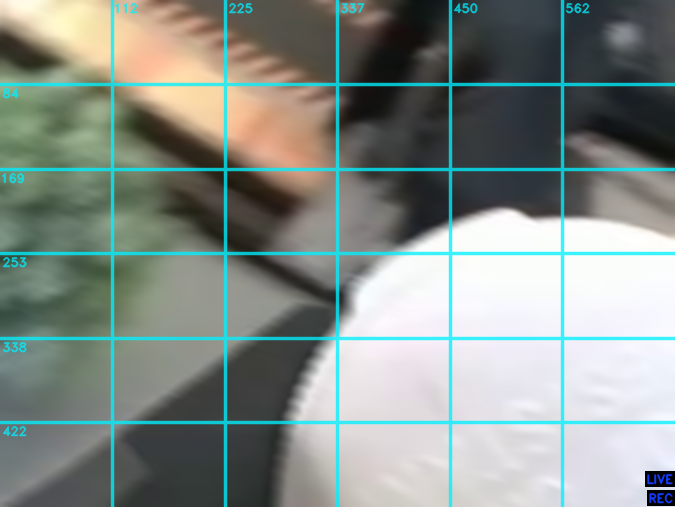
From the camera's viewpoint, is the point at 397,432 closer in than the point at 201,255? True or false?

true

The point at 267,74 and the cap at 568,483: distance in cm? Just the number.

231.5

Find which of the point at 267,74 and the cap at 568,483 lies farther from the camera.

point at 267,74

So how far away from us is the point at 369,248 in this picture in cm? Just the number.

65.5

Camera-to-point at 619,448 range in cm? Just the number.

7.5

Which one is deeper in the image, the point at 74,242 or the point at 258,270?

point at 258,270

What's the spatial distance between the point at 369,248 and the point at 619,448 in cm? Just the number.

58.0

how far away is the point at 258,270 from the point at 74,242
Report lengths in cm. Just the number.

21.9

